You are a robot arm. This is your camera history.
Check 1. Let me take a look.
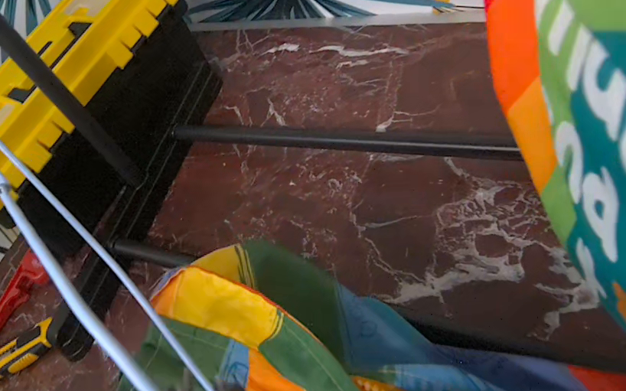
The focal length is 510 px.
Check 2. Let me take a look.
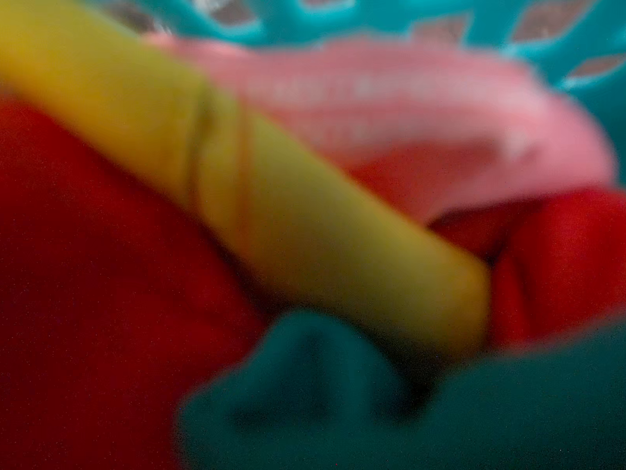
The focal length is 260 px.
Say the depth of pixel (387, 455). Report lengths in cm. 5.9 centimetres
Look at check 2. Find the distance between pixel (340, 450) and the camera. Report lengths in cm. 5.4 centimetres
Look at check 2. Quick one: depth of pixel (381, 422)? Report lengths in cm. 5.7 centimetres
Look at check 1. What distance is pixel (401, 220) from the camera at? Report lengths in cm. 51.1 centimetres
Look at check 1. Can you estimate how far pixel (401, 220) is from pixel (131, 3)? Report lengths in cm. 39.8 centimetres
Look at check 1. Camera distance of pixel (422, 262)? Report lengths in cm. 48.4 centimetres
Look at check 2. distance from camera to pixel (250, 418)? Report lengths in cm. 5.5 centimetres
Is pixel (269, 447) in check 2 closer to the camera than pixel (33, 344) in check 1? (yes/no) yes
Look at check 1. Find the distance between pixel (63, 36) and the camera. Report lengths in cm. 59.5 centimetres
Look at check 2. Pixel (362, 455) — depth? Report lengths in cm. 5.5 centimetres
